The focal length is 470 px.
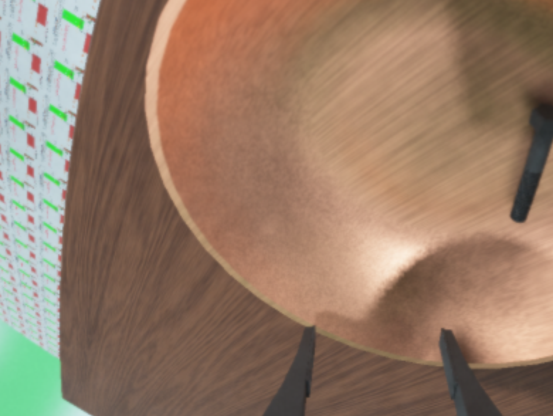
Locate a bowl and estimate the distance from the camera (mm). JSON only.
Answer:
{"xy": [417, 101], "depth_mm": 107}

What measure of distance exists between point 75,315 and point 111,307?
0.059 meters

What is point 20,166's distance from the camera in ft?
5.970

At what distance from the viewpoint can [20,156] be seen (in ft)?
5.799

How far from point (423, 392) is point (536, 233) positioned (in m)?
0.130

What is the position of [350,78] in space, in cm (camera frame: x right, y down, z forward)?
(1.7, -3.1, 11.0)

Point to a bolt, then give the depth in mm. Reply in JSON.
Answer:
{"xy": [545, 131], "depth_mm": 91}

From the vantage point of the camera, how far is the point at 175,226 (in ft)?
0.612

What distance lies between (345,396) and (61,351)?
28.7 cm

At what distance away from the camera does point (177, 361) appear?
0.967 feet

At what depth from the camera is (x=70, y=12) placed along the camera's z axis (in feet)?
3.860

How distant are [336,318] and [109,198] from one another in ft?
0.354

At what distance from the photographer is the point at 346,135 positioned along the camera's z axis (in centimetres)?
12.2

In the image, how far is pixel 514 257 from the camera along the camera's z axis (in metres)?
0.123

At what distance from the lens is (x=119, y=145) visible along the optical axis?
165 mm

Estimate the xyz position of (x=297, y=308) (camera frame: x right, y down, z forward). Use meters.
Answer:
(0.006, 0.030, 0.139)
